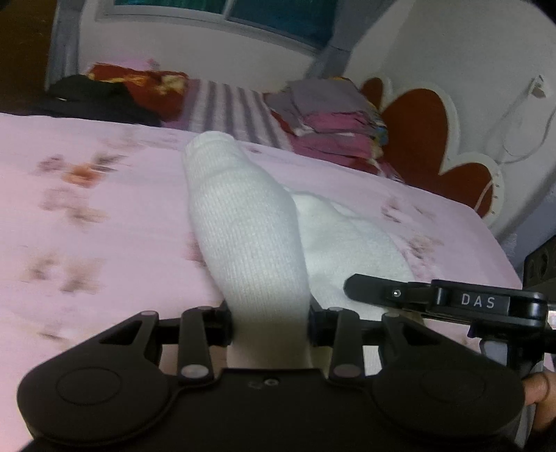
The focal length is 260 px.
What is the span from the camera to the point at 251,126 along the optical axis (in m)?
1.163

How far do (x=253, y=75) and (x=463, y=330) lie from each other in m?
1.812

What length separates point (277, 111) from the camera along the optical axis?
4.562 feet

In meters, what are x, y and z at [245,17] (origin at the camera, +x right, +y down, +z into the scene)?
(-0.178, -1.440, 1.246)

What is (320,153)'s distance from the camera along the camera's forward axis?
1208 millimetres

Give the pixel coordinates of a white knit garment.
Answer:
[243,223]

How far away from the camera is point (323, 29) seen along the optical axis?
138.1 centimetres

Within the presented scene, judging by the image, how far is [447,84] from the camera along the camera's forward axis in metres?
1.047

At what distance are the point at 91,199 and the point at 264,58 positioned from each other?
1688mm

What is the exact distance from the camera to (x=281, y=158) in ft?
1.564

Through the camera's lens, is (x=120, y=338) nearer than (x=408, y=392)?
No

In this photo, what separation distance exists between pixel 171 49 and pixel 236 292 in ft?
5.887

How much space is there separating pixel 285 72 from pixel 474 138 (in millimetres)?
1307

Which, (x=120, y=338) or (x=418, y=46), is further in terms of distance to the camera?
(x=418, y=46)

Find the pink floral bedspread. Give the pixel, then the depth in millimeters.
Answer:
(104, 209), 256 millimeters

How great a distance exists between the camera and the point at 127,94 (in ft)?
2.592

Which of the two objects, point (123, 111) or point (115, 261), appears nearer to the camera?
point (115, 261)

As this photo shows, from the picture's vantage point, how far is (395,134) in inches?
53.62

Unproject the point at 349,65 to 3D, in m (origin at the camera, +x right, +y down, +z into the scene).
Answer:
(0.569, -1.256, 1.553)
